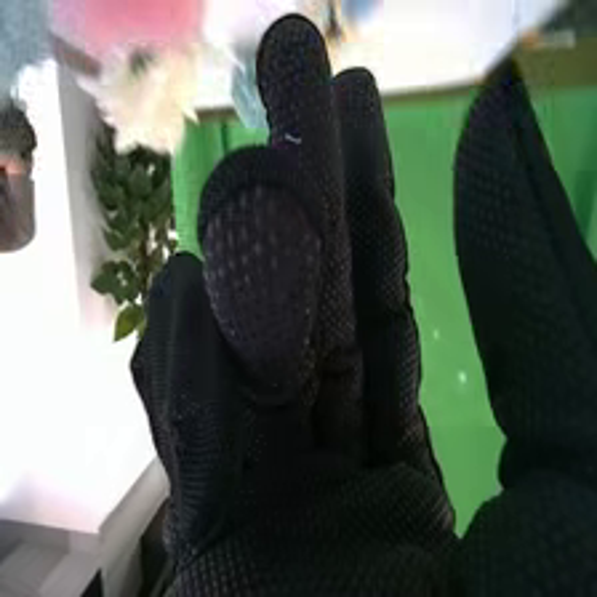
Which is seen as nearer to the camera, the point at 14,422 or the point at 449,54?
the point at 449,54

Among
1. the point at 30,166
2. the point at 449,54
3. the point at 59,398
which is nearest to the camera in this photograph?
the point at 449,54

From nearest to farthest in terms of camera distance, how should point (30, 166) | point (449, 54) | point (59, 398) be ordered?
1. point (449, 54)
2. point (30, 166)
3. point (59, 398)

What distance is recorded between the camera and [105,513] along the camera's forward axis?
2635mm

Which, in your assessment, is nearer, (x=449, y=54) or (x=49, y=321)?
(x=449, y=54)

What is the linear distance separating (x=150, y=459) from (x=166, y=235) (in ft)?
4.612

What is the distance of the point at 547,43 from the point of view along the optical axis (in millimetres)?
204

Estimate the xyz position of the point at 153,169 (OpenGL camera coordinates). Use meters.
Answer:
(-1.286, 0.621, -2.602)

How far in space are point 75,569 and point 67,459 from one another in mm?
521

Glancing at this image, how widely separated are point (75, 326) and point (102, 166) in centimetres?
77.2

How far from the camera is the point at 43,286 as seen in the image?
2.398 m

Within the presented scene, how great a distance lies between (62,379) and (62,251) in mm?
607

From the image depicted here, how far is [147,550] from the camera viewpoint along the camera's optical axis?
3.043 meters

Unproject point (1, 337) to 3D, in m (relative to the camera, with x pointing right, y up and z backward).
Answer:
(-2.460, -0.189, -2.453)

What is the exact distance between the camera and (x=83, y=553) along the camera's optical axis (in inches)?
102.81

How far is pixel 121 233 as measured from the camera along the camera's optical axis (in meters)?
2.567

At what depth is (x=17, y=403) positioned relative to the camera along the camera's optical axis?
2509mm

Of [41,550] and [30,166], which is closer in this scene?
[30,166]

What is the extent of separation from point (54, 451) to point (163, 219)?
4.706 feet

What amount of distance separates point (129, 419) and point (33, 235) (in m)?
1.388

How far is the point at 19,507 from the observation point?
2606 mm

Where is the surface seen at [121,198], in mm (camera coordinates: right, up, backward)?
(-1514, 462, -2514)

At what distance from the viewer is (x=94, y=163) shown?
2483mm
